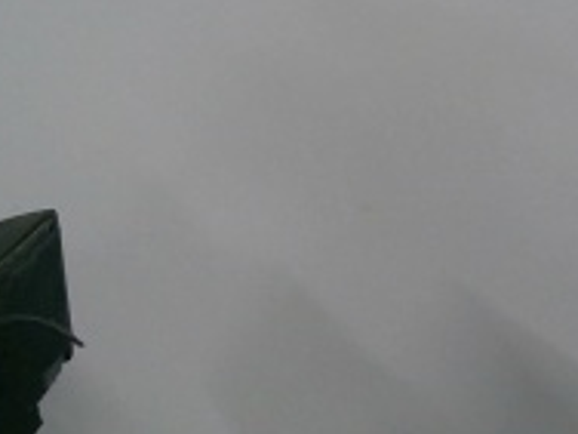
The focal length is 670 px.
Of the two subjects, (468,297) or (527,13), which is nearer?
(468,297)

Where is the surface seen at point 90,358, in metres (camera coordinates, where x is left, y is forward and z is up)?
(0.039, 0.132, -0.028)

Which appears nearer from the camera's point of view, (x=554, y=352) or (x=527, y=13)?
(x=554, y=352)

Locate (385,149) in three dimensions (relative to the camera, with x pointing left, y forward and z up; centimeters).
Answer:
(-2.2, 14.8, 1.5)

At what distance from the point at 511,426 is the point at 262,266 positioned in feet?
0.185

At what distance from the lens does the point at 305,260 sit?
13.8cm

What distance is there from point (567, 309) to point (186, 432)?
3.03 inches

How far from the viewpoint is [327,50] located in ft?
0.529

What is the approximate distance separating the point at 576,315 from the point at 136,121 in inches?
4.10

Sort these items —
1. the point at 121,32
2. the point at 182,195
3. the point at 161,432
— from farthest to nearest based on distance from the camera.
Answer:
the point at 121,32
the point at 182,195
the point at 161,432

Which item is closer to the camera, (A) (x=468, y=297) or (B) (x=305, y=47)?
(A) (x=468, y=297)

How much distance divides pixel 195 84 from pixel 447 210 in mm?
66

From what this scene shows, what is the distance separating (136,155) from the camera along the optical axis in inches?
5.98

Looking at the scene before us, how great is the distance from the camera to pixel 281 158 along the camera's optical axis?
0.489 ft

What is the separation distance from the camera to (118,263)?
0.141 m

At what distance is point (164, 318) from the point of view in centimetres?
13.5

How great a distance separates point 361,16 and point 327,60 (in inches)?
0.62

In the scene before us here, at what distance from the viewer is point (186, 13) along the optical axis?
0.558 ft

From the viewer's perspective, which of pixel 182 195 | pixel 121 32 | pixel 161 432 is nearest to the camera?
pixel 161 432

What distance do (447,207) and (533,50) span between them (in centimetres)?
4.8

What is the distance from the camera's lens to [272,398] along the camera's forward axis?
0.414 feet

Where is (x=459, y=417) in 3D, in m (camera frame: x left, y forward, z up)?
(-0.031, 0.122, -0.037)

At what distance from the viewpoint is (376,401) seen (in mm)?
124
